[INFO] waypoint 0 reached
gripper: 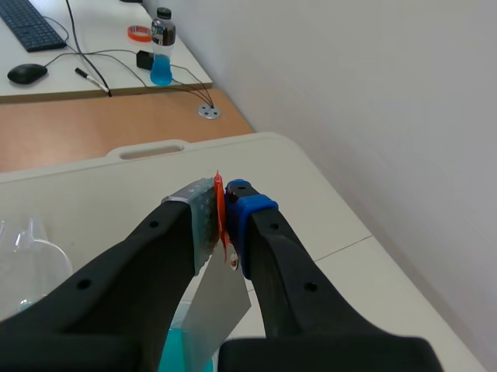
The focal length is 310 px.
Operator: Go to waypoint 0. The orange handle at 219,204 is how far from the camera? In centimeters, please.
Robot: 12.0
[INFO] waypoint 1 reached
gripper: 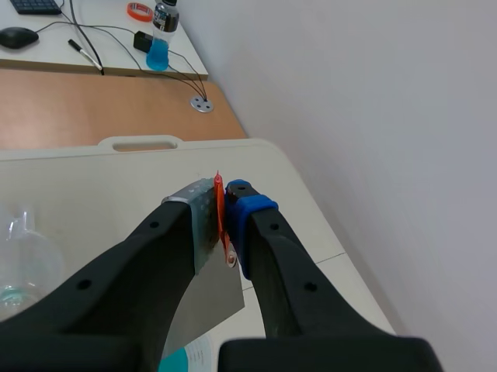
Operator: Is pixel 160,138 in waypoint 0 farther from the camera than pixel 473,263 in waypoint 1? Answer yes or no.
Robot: yes
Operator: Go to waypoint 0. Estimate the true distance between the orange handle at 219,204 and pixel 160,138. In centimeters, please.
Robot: 75.3
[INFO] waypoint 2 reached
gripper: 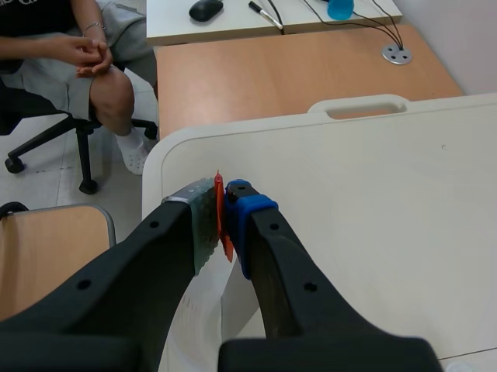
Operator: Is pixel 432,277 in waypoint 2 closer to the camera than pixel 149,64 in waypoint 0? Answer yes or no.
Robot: yes
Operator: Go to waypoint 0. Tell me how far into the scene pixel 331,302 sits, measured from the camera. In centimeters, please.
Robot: 6.2
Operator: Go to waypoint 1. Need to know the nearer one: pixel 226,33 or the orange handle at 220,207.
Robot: orange handle at 220,207
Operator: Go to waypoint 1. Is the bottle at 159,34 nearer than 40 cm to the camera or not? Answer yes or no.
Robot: no
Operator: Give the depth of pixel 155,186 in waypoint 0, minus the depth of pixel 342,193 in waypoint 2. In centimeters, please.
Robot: 12.9
